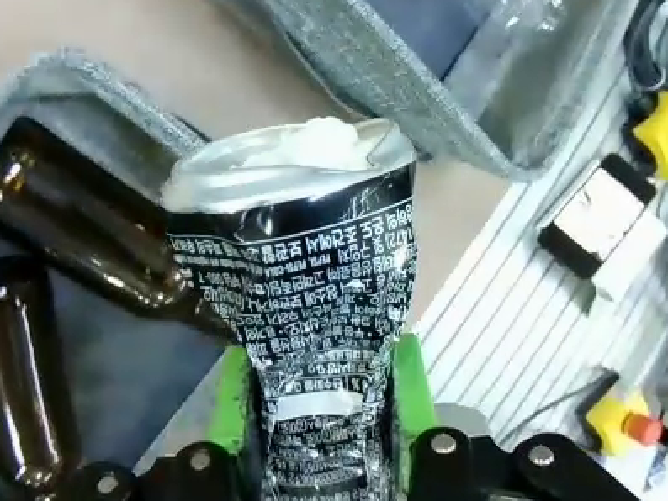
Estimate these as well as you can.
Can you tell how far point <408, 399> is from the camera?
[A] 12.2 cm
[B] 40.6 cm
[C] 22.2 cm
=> [A] 12.2 cm
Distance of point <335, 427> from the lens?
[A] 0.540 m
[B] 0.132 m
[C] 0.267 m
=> [B] 0.132 m
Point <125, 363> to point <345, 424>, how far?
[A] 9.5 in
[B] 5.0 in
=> [A] 9.5 in
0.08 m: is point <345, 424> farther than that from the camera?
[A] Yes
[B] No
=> [A] Yes
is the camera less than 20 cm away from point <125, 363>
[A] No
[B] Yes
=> [A] No
